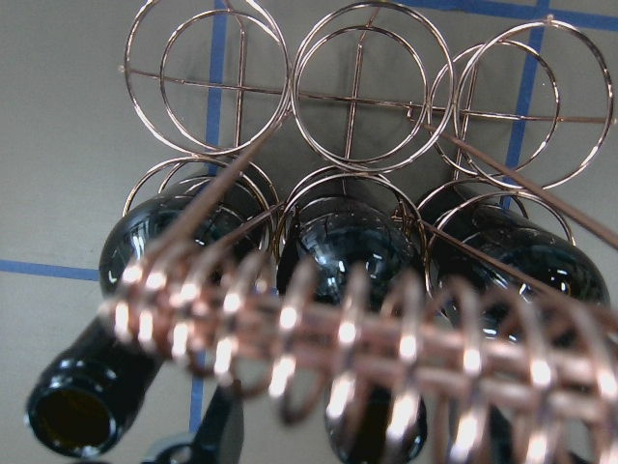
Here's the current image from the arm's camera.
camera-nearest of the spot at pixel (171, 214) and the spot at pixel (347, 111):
The spot at pixel (171, 214).
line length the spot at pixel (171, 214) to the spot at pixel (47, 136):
22.1 cm.
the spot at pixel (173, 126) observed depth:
35.3 cm.
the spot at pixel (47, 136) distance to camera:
35.4 cm.
